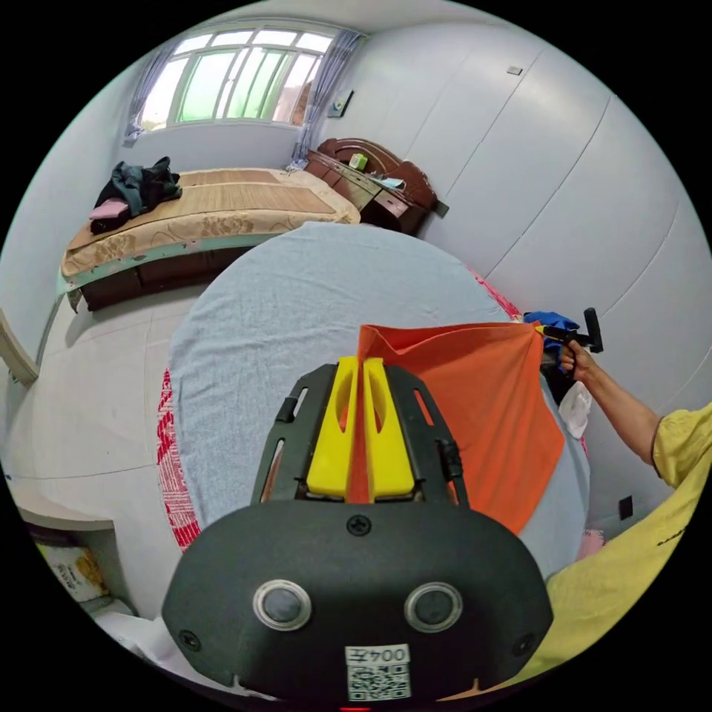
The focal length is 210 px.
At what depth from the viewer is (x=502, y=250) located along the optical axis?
1.105 m

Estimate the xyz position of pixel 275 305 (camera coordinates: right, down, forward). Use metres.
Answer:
(-0.174, -0.119, 0.400)

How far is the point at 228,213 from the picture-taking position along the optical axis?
3.806 ft

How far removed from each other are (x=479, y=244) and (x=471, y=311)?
924mm

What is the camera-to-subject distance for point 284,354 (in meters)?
0.350

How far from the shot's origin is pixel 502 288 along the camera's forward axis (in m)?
1.195

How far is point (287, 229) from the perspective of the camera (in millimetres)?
1494

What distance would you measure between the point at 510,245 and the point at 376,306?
4.157 feet

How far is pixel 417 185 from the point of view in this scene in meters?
1.371

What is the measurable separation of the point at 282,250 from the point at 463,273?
91.0 centimetres

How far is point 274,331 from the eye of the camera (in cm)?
36.8

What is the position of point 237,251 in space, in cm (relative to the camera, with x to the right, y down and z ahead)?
(-105.0, -95.8, 146.2)

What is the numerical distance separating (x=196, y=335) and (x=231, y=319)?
2.90 inches

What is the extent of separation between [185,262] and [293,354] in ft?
5.992

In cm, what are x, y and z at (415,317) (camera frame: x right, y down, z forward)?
(15.2, -12.4, 55.5)

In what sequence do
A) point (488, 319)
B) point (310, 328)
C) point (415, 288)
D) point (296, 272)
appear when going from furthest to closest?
point (488, 319), point (415, 288), point (296, 272), point (310, 328)

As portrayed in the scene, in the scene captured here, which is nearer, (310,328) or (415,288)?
(310,328)

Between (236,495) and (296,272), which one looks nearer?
(236,495)

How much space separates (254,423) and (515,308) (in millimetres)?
1456

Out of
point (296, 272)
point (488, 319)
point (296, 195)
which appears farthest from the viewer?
point (296, 195)

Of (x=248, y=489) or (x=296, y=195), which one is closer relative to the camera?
(x=248, y=489)

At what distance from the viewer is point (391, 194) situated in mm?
1451

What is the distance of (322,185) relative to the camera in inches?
77.88
